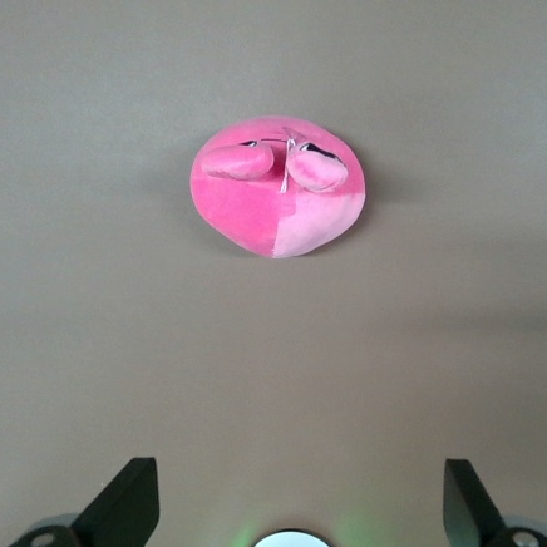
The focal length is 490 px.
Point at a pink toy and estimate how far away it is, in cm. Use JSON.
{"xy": [279, 207], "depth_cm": 46.3}
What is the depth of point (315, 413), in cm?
66.6
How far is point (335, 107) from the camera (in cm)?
56.4
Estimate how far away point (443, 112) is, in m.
0.561
